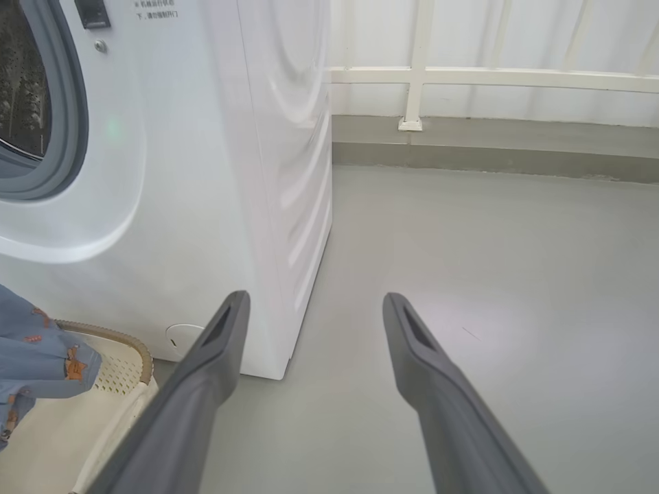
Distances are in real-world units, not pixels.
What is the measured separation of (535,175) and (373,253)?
1.828 ft

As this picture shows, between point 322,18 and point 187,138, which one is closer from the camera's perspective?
point 187,138

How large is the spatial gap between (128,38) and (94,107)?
0.266 ft

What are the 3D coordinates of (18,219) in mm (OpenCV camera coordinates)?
(-367, -32, 362)

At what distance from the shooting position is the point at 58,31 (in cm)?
22.1

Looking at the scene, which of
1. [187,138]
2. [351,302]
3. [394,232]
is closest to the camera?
[187,138]

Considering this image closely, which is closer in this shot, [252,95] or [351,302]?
[252,95]

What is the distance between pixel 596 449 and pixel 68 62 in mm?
673

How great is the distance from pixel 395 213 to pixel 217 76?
64.2cm

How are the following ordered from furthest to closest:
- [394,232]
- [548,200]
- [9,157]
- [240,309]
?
[548,200]
[394,232]
[9,157]
[240,309]

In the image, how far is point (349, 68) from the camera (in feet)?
2.996

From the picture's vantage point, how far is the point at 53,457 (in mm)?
402

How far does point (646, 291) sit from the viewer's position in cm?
60.6

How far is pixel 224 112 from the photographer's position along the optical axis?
0.230m

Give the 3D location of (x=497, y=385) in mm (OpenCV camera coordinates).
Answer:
(233, 192, 478)

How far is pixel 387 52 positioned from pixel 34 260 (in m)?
0.921

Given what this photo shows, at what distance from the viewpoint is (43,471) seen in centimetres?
38.9

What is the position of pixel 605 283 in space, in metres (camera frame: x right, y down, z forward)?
(0.498, 0.065, 0.626)

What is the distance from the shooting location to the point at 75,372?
347mm

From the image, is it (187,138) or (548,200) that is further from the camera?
(548,200)

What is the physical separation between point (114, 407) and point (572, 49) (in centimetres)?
125.1

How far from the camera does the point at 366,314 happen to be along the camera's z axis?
57.9 cm

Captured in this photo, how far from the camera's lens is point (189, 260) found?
32.8 centimetres
